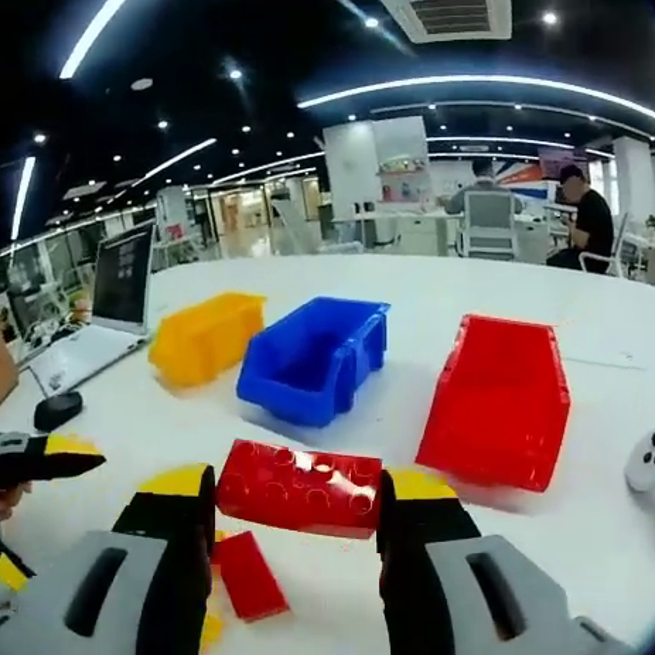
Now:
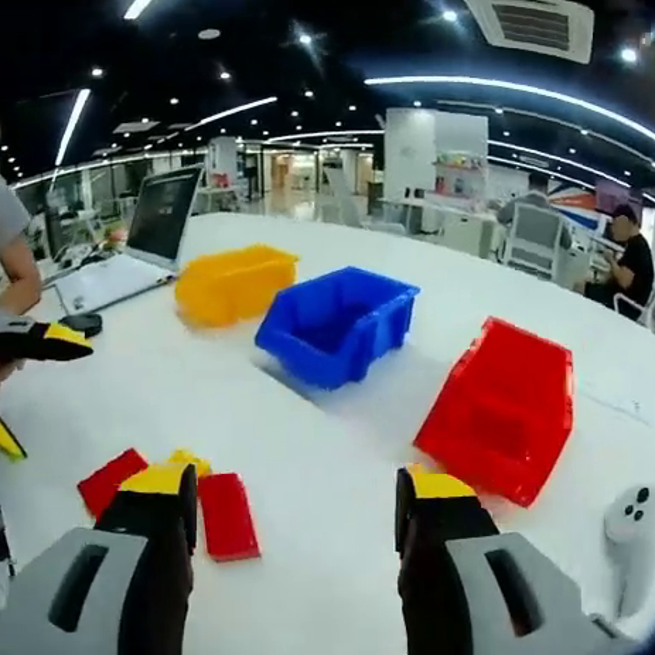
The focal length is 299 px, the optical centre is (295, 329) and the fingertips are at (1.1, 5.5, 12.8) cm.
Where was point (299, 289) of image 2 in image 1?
[272, 330]
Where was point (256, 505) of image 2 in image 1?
[273, 563]
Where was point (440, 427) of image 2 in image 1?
[439, 438]
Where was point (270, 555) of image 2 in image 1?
[298, 606]
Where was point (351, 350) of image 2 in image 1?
[334, 381]
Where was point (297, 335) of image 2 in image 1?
[278, 379]
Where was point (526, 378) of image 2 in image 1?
[515, 365]
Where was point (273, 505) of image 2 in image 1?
[289, 560]
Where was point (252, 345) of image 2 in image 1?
[235, 398]
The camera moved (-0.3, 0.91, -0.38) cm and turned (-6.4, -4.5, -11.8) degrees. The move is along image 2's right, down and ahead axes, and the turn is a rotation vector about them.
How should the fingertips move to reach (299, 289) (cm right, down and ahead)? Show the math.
In image 1: (272, 330)
Lens distortion: small
With the camera's turn undone = (272, 330) rotated by (6.4, 4.5, 11.8) degrees = (299, 294)
Parallax in y = 294 - 289 = 5 px, too small to triangulate
Estimated depth ~ 34.2 cm
Right of the camera = (x - centre x) * depth / focal length = (299 - 295) * 34.2 / 299 = 0.5 cm
Down from the camera = (y - centre y) * depth / focal length = (289 - 329) * 34.2 / 299 = -4.6 cm
Offset = (right, down, depth) - fingertips = (0.5, -4.6, 34.2) - (1.1, 5.5, 12.8) = (-0.6, -10.1, 21.4) cm
Would the fingertips close on that exact spot? no
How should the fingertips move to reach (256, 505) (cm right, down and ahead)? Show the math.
In image 1: (273, 563)
Lens distortion: too large to triangulate
Estimated depth ~ 18.7 cm
Right of the camera ~ -2.8 cm
Down from the camera ~ 12.7 cm
Offset = (right, down, depth) - fingertips = (-2.8, 12.7, 18.7) - (1.1, 5.5, 12.8) = (-3.9, 7.2, 5.9) cm
Would the fingertips close on that exact spot? no
